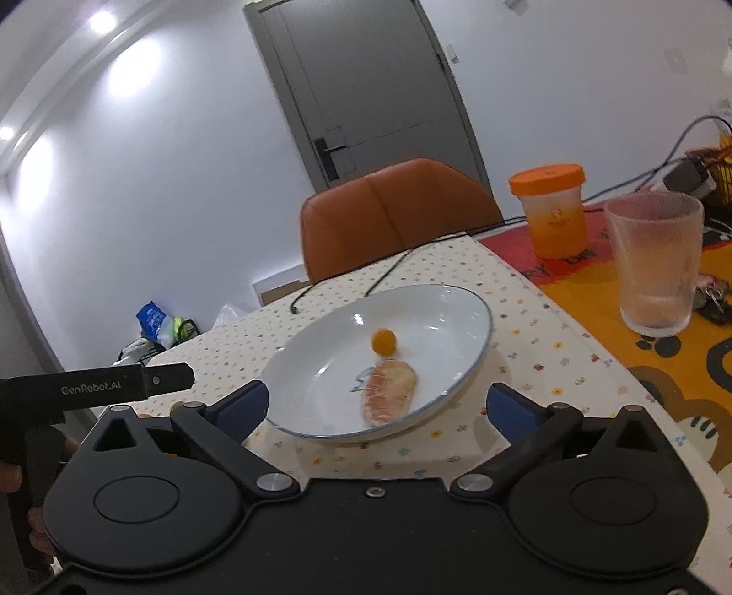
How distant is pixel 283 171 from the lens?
163.1 centimetres

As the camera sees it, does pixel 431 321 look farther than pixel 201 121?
No

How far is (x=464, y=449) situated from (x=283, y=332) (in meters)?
0.344

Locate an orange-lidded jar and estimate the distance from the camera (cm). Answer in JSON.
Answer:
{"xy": [551, 211], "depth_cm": 35.7}

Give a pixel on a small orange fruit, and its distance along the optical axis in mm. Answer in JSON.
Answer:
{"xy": [383, 342], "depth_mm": 313}

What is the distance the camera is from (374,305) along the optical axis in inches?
14.39

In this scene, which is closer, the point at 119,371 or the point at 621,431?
the point at 621,431

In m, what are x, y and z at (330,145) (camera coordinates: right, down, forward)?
(-0.229, -0.797, 1.596)

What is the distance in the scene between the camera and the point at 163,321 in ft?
5.799

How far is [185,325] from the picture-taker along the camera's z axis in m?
1.809

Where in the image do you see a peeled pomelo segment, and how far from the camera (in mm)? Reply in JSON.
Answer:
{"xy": [389, 396], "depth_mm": 243}

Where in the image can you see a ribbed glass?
(657, 261)

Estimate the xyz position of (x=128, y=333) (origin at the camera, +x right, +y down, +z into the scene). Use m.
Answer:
(-1.700, 0.211, 1.896)

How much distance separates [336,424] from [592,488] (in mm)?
229

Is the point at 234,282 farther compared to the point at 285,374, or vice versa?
the point at 234,282

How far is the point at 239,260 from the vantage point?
5.852 ft

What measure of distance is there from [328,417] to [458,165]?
167.9 cm

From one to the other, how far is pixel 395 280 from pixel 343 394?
242 mm

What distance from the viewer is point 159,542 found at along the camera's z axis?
34 mm

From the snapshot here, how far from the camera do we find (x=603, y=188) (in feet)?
2.609

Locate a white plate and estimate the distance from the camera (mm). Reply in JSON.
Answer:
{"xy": [457, 315], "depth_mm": 300}

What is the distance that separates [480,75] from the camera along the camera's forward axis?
119.4 centimetres
